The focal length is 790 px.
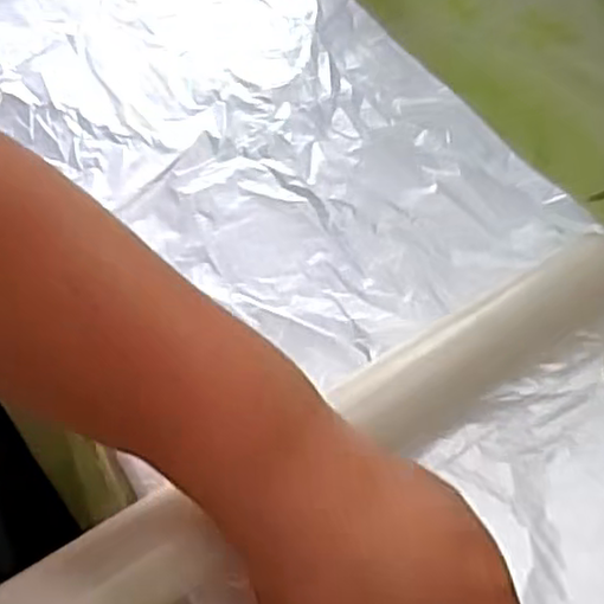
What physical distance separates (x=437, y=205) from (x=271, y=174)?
10.1cm

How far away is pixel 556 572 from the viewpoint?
15.28 inches

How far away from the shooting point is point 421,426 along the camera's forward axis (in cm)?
39.1

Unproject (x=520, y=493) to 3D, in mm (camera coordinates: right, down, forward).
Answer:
(98, 85, 402)

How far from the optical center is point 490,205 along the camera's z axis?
493 mm

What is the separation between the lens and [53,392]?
0.275 meters

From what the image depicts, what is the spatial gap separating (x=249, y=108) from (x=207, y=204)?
0.084m

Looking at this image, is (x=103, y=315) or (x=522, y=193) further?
(x=522, y=193)

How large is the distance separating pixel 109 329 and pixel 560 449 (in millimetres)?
243

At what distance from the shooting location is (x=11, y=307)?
0.261 m

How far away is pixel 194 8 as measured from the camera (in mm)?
556

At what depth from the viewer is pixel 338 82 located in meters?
0.535

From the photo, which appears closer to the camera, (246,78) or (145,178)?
(145,178)

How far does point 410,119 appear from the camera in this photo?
1.731 ft

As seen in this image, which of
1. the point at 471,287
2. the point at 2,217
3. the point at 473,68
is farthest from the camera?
the point at 473,68

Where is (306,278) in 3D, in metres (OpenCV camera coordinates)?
(0.001, -0.014, 0.449)

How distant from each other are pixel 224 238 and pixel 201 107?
10.6cm

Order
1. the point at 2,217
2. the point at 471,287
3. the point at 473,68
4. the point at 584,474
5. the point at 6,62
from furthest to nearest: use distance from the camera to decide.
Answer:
the point at 473,68 > the point at 6,62 > the point at 471,287 > the point at 584,474 > the point at 2,217

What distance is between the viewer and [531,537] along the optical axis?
0.393m

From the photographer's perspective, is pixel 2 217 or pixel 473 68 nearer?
pixel 2 217

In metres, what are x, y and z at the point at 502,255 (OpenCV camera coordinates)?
(0.113, -0.029, 0.474)

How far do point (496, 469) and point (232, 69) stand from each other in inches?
11.70

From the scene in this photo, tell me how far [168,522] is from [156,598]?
0.028m
